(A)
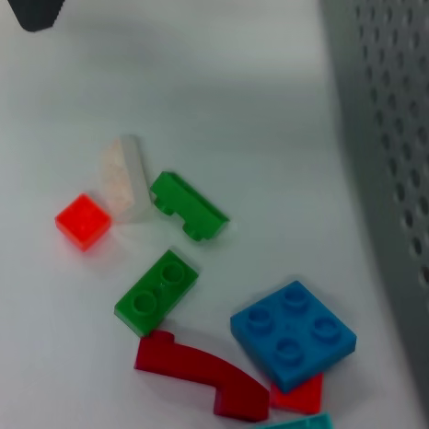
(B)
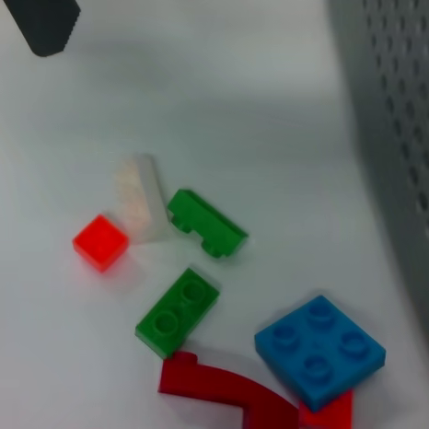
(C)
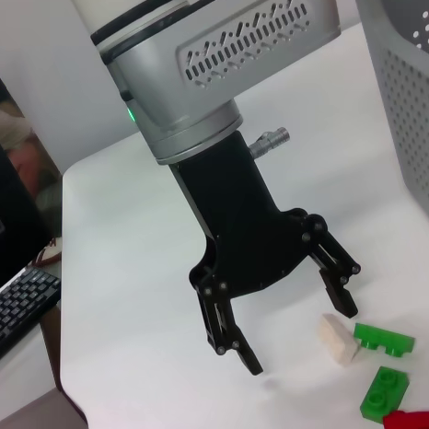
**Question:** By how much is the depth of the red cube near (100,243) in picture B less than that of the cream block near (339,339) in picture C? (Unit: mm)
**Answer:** 148mm

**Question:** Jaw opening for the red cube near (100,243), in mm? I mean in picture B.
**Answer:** 18mm

